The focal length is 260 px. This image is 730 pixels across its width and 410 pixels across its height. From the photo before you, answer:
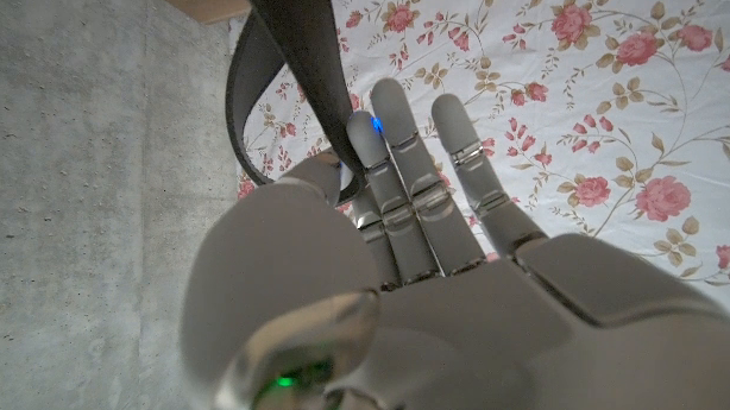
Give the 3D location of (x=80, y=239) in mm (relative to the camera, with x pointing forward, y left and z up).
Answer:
(613, 657, -74)

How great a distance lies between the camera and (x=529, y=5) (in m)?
0.50

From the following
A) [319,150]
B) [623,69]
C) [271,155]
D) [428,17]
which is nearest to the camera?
[623,69]

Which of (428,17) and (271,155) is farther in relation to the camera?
(271,155)

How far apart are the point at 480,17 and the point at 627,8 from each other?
229 millimetres

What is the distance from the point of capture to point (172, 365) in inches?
31.30

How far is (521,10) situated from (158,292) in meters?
1.09

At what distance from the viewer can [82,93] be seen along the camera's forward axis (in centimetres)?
61.7

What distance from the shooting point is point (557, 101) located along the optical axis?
1.568 feet

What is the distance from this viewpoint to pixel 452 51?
563 millimetres

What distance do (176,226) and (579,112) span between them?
3.366 ft

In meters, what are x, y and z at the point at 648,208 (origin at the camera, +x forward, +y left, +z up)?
(0.416, -0.454, -0.006)

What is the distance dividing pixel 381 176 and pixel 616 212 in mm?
516

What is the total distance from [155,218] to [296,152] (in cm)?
43.4

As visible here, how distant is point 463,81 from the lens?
55.2cm

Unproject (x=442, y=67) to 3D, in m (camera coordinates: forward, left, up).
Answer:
(0.572, -0.167, 0.271)

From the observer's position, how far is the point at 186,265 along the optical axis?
2.715 feet

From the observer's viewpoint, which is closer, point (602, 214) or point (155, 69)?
point (602, 214)

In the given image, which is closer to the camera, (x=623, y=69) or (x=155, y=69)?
(x=623, y=69)

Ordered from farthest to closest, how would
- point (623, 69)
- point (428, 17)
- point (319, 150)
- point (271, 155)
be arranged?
point (271, 155) > point (319, 150) > point (428, 17) > point (623, 69)

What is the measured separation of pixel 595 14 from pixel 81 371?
1262 millimetres

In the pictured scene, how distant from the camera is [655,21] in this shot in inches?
16.69

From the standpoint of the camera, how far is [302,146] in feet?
2.43
